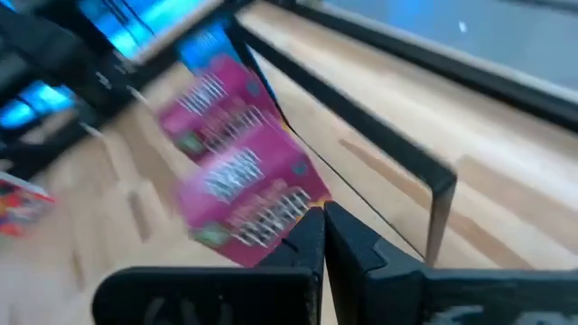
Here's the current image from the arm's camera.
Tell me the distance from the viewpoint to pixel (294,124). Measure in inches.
I'd estimate 15.5 in.
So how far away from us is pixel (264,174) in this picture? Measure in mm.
Pixel (264,174) sits about 149 mm away.
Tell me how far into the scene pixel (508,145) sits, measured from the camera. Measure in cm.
Close to 28.1 cm.
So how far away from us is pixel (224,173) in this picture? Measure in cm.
15.1 cm from the camera.
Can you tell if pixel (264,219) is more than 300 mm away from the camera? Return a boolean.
False
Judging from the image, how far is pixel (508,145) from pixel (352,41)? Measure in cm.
The distance is about 25.8 cm.
